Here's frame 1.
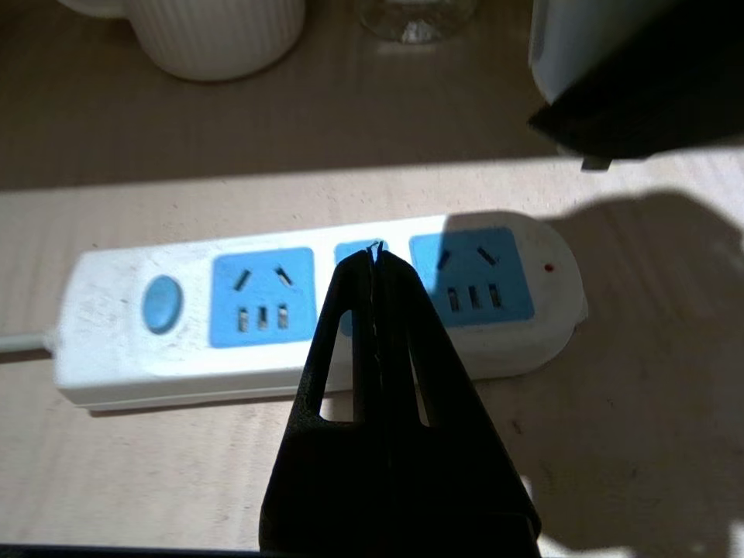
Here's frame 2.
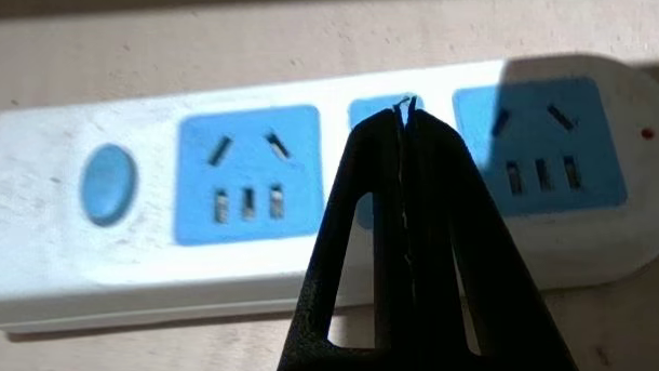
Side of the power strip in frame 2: left.
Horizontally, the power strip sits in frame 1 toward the left.
